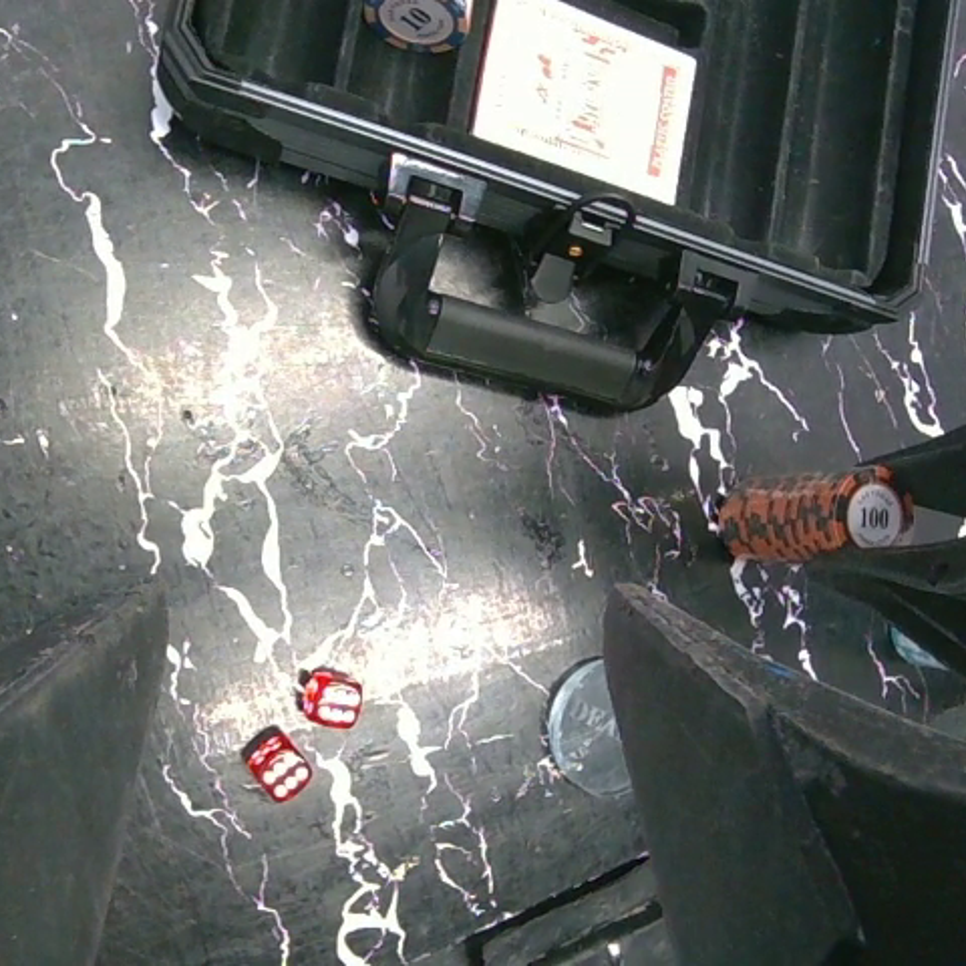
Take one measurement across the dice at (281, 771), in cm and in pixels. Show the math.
True size: about 2.5 cm
Opposite edges: (256, 739), (299, 792)
Size in the image = sqrt((299 - 256)^2 + (792 - 739)^2) = 68 px
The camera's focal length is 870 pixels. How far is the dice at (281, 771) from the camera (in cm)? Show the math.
Depth = focal length * true size / size in the image = 870 * 2.5 / 68 = 32.0 cm
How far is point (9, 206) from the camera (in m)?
0.304
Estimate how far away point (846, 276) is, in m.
0.367
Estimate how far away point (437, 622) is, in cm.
34.9
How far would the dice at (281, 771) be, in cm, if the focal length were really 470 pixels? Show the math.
Depth = focal length * true size / size in the image = 470 * 2.5 / 68 = 17.3 cm
